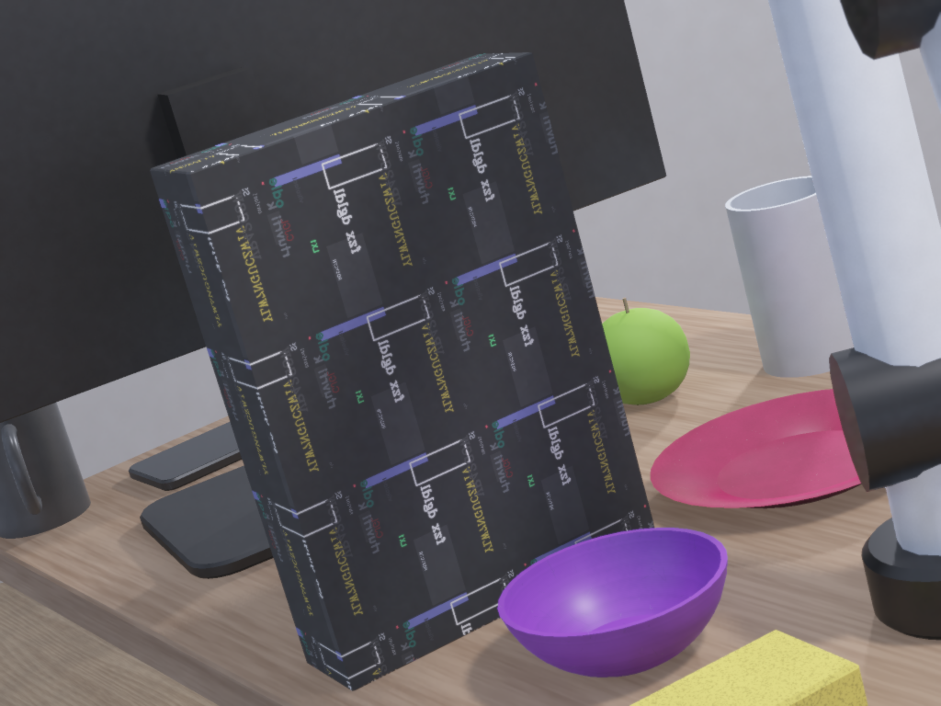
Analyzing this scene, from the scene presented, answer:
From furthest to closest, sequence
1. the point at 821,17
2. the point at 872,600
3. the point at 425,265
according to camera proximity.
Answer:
the point at 425,265, the point at 872,600, the point at 821,17

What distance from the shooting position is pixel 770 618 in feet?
3.002

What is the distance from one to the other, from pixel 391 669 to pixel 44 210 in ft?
1.250

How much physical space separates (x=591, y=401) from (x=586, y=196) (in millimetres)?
327

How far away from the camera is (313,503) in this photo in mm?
937

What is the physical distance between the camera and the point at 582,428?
100.8 centimetres

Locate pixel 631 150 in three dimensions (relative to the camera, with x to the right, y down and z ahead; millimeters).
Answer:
(111, -139, 1316)

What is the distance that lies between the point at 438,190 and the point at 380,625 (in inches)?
8.63

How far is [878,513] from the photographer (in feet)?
3.270

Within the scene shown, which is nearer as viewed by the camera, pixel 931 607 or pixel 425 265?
pixel 931 607

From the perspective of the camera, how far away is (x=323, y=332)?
928 mm

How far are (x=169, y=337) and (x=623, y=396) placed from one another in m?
0.292

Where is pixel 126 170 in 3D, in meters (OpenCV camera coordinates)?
(-0.211, -0.112, 1.178)

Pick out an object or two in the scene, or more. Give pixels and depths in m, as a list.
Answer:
- box (406, 355): 0.952 m
- bowl (616, 597): 0.955 m

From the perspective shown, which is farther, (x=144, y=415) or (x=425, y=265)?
(x=144, y=415)

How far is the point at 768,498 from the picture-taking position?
1.027 metres

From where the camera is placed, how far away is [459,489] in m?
0.976

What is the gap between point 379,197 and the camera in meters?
0.935
